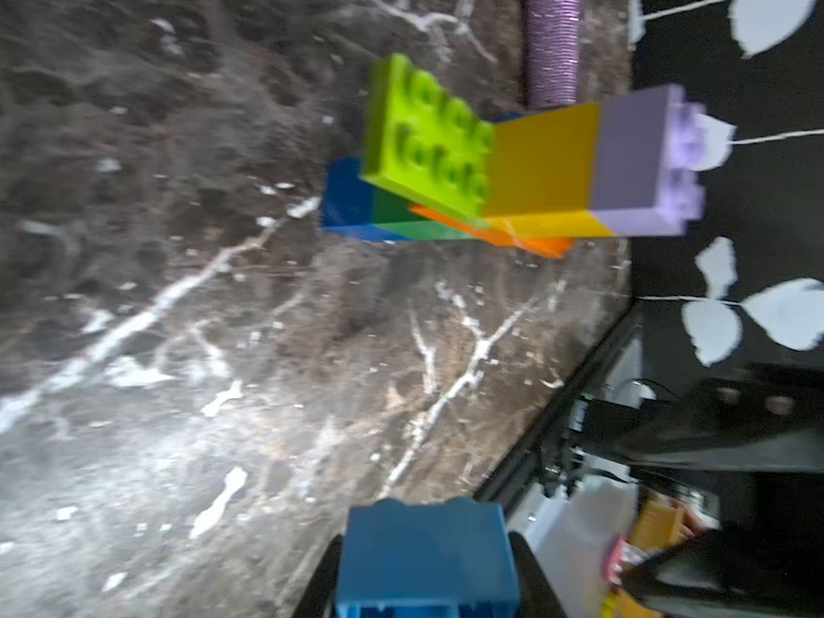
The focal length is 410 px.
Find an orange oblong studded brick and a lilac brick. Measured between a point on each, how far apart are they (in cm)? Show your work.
Orange oblong studded brick: at (559, 249), depth ~ 19.7 cm
Lilac brick: at (644, 191), depth ~ 11.1 cm
Offset in the image plane ~ 0.7 cm
Depth offset = 19.7 - 11.1 = 8.6 cm
Distance = sqrt(offset in the image plane**2 + depth offset**2) = sqrt(0.7**2 + 8.6**2) = 8.6 cm
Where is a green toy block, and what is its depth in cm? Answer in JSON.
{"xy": [425, 143], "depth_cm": 11.7}
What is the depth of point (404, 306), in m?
0.264
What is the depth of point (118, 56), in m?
0.142
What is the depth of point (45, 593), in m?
0.142
